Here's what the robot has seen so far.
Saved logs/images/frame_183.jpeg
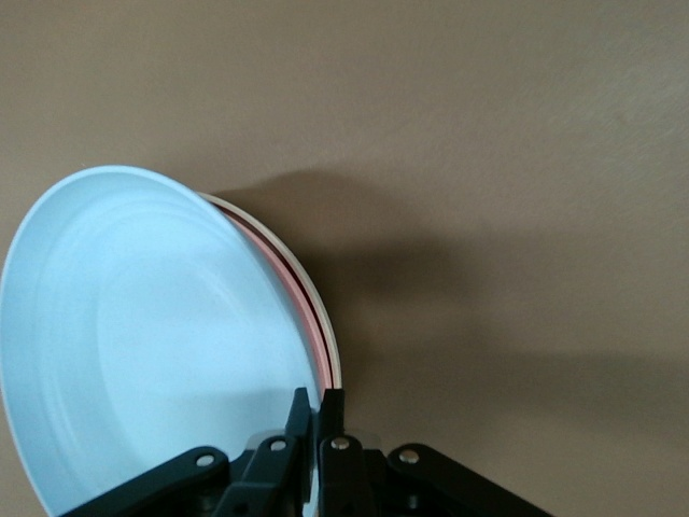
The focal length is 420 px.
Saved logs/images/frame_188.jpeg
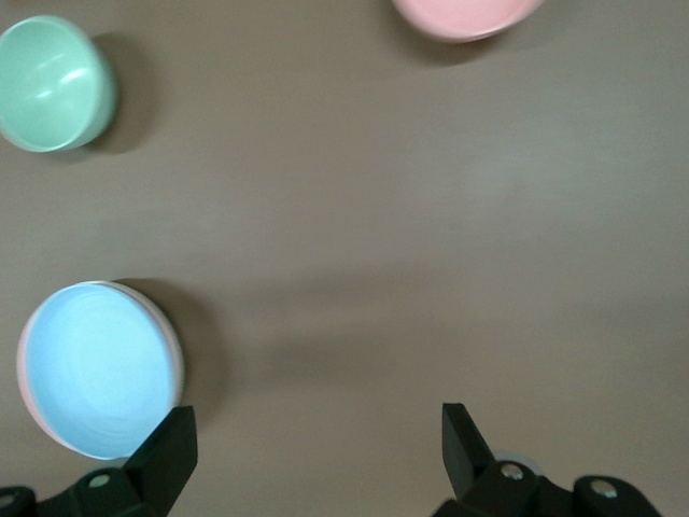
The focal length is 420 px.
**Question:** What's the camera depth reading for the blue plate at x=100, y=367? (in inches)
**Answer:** ~18.6 in

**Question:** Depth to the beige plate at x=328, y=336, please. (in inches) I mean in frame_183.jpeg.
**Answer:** ~7.2 in

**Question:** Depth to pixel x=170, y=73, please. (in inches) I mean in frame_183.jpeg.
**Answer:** ~9.4 in

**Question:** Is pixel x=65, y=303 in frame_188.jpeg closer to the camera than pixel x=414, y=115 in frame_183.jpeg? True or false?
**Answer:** false

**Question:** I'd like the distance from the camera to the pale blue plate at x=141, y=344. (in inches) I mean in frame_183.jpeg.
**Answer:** ~8.7 in

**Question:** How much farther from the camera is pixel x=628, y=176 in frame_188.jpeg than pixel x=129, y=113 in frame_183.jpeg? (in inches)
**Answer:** 5.1 in

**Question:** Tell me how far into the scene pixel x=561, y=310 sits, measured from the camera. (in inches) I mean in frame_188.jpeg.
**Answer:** ~15.9 in

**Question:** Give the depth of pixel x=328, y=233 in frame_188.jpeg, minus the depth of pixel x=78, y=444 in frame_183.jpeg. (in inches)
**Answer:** 8.5 in

